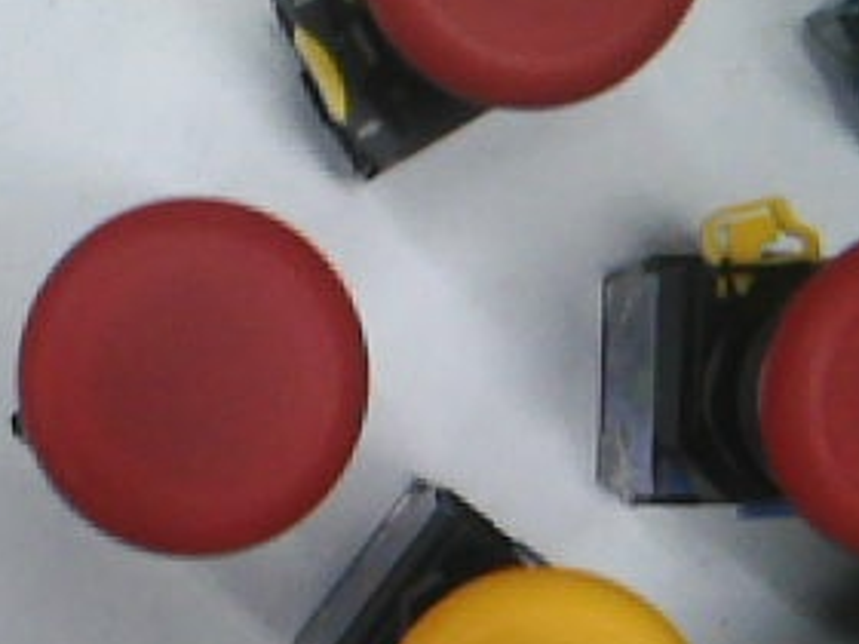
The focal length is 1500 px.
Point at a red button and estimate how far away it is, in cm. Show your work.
Position in the image: (191, 372)
Edges: (193, 200), (193, 553)
Apparent size = 553 - 200 = 353 px
True size ≈ 3.8 cm
Depth = focal length * true size / apparent size = 1500 * 3.8 / 353 = 16.1 cm
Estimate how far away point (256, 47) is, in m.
0.23
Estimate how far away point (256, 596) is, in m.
0.24
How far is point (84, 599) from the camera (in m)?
0.24
